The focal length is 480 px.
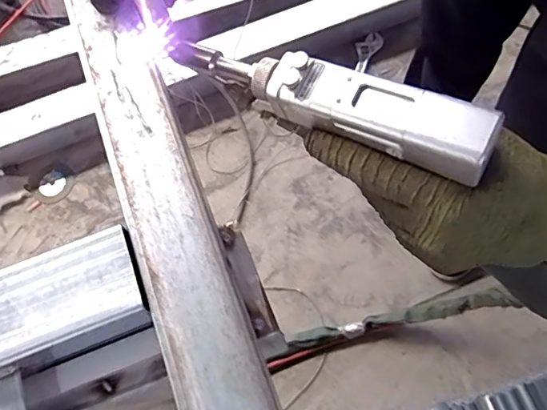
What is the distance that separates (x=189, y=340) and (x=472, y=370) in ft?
2.924

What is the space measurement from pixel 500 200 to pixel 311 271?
827 mm

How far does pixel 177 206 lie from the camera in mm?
266

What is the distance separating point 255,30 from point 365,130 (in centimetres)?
105.4

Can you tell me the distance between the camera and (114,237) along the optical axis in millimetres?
260

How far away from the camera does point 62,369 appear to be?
273mm

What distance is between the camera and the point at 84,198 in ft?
3.918

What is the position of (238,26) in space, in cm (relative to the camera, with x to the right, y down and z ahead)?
(-9.2, -46.6, 123.8)

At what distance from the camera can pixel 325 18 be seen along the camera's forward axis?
4.081ft

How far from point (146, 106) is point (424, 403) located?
89.2cm

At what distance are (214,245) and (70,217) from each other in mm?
1026

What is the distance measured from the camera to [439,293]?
1.014 metres

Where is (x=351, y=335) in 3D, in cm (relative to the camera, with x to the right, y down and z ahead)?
(16.7, 27.7, 100.9)

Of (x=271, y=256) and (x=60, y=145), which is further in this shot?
(x=60, y=145)

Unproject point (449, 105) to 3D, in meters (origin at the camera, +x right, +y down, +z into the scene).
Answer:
(0.096, -0.054, 0.258)

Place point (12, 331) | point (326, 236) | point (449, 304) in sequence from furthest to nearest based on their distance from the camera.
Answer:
1. point (326, 236)
2. point (449, 304)
3. point (12, 331)

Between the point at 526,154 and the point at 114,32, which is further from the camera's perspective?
the point at 114,32

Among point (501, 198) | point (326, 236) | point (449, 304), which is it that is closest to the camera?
point (501, 198)

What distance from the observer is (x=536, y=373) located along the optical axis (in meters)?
0.922

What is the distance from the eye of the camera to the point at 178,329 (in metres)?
0.241

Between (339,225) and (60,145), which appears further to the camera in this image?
(60,145)

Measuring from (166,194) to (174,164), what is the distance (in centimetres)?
1.9

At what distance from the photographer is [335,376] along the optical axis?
981 millimetres
